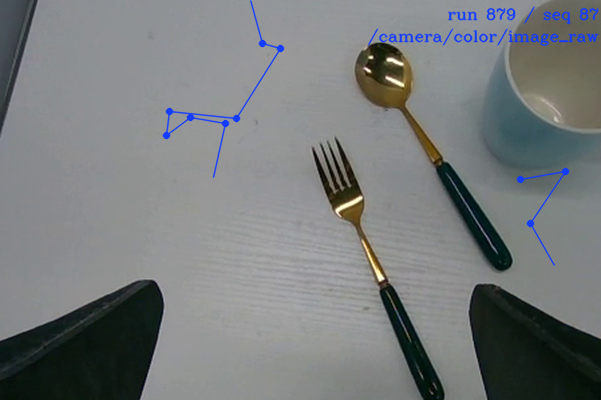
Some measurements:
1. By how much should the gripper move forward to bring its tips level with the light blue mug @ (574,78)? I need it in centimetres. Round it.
21 centimetres or so.
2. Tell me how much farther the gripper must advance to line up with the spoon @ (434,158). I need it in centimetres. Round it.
19 centimetres.
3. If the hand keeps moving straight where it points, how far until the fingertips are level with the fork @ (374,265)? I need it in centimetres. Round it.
About 13 centimetres, forward only.
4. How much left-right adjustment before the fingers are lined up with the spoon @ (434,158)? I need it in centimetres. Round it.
Roughly 7 centimetres to the right for the spoon @ (434,158).
